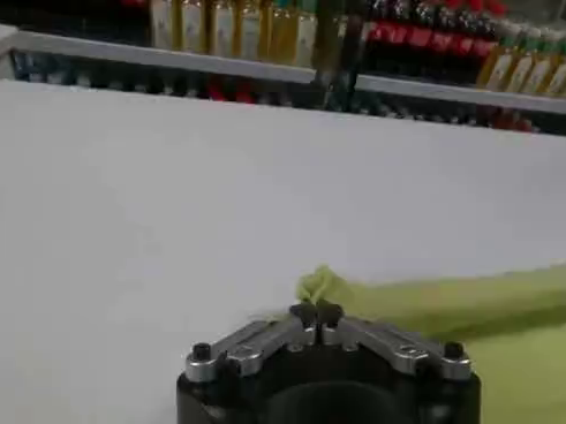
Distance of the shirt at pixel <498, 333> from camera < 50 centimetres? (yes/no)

Yes

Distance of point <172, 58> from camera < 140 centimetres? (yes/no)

Yes

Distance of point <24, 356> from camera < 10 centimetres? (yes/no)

No

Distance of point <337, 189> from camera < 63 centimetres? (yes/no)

Yes

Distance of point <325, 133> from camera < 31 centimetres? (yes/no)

No

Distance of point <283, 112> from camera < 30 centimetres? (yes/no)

No

